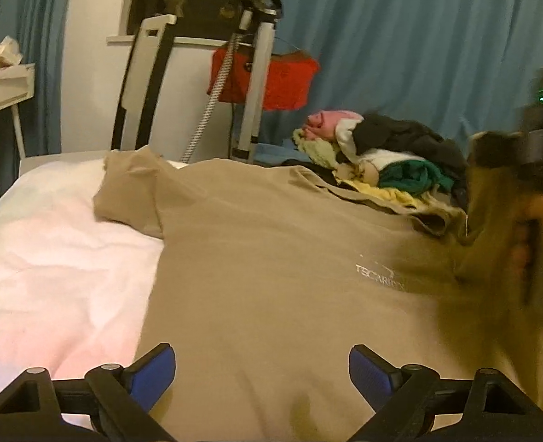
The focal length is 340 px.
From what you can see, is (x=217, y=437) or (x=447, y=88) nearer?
(x=217, y=437)

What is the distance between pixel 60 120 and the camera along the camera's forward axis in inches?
59.35

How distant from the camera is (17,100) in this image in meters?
1.117

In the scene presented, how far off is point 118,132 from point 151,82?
1.381 feet

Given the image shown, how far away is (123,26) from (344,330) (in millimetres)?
1683

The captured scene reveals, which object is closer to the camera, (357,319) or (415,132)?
(357,319)

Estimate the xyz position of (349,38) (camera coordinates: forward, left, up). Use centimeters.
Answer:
(129.5, -32.6, 78.7)

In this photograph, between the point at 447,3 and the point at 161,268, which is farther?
the point at 447,3

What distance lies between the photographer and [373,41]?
51.63 inches

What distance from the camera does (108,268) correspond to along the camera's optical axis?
0.285 m

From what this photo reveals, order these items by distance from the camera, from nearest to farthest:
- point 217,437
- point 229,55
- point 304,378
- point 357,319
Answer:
point 217,437 < point 304,378 < point 357,319 < point 229,55

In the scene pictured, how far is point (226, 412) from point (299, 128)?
134.6 cm

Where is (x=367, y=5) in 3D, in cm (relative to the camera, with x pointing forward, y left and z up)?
(124.5, -41.3, 95.2)

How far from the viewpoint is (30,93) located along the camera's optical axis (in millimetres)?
1206

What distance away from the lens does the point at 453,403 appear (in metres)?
0.079

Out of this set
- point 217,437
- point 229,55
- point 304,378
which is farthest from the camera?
point 229,55

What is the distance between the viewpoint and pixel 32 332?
20.0 cm

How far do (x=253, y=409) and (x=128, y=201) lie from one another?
0.834 feet

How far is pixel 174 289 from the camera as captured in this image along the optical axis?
276 millimetres

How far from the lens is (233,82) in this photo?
3.475 ft

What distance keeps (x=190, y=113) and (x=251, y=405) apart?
1.543 metres

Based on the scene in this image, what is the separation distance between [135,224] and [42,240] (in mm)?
103

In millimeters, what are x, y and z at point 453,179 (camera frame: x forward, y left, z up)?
(1231, -721, 188)
